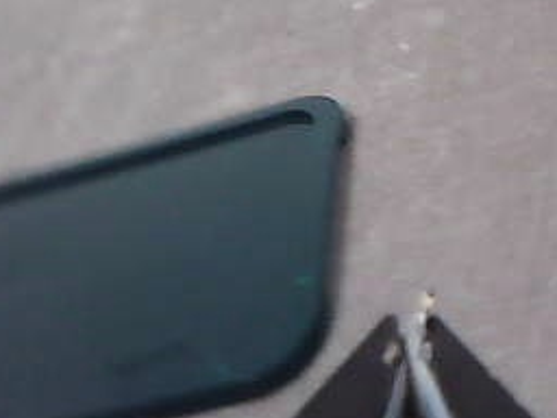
Which is nearest the camera out of the spot at (510,160) and the spot at (242,160)? The spot at (510,160)
which is deeper the spot at (279,14) or the spot at (333,249) The spot at (279,14)
What's the range from the camera to the spot at (77,386)? 33.6 cm
